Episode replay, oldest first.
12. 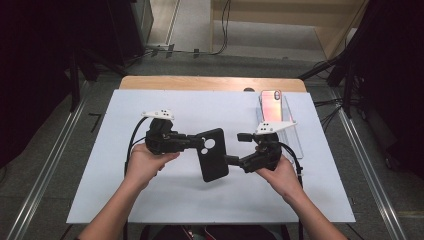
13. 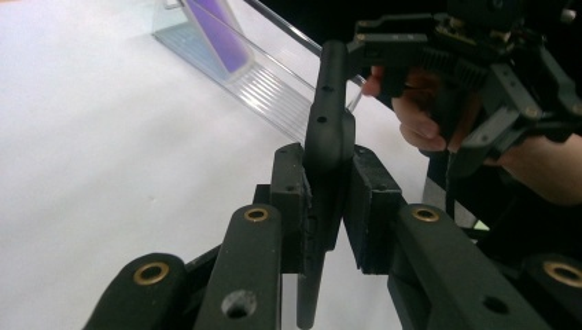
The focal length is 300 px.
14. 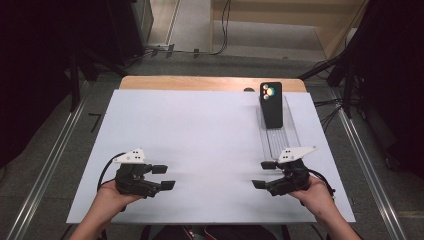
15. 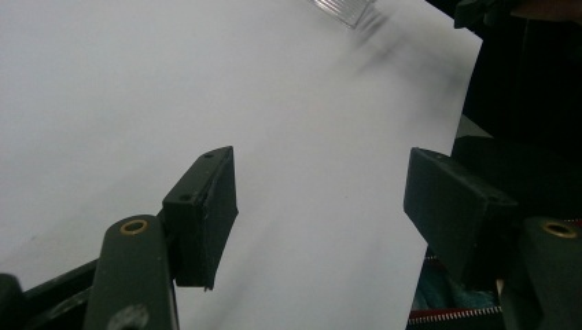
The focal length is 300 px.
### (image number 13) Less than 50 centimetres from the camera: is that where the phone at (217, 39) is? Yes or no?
yes

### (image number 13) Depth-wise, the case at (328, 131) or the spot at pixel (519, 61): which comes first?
the case at (328, 131)

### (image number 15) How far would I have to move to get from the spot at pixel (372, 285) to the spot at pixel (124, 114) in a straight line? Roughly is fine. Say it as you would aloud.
nineteen centimetres

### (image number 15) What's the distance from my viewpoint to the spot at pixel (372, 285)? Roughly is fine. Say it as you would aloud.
eighteen centimetres

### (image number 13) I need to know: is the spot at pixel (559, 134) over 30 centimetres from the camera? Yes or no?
no

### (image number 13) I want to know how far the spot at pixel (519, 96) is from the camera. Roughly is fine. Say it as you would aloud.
fifteen centimetres

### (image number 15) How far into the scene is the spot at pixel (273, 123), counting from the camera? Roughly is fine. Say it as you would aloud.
twenty-three centimetres

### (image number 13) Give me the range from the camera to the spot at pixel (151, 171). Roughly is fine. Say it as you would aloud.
twenty-six centimetres

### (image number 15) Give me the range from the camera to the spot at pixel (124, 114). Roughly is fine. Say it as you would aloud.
nineteen centimetres

